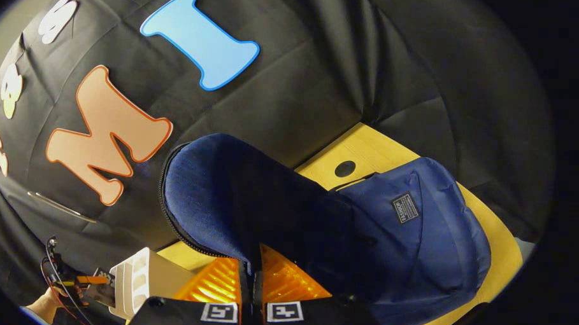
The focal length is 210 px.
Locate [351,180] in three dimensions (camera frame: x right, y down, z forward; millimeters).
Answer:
(139, 44, 434)

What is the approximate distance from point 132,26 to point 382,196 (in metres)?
0.648

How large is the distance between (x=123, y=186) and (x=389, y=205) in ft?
2.090

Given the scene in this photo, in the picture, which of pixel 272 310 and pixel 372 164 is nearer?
pixel 272 310

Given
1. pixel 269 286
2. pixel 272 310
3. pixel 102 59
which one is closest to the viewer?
pixel 272 310

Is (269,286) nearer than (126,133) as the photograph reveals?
Yes

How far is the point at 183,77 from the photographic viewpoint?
0.359 metres

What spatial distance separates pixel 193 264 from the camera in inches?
19.93

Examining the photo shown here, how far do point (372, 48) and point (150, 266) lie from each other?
82.2 cm

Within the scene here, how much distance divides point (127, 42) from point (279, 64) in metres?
0.366

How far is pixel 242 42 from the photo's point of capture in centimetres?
35.6

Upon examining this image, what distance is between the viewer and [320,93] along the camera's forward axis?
18.46 inches

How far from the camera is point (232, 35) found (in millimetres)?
342

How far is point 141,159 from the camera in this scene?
0.414m

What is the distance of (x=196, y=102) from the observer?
39.5 cm

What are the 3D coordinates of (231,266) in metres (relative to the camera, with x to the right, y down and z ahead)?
(-0.031, 0.069, 0.100)

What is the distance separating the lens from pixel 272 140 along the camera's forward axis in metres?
0.498
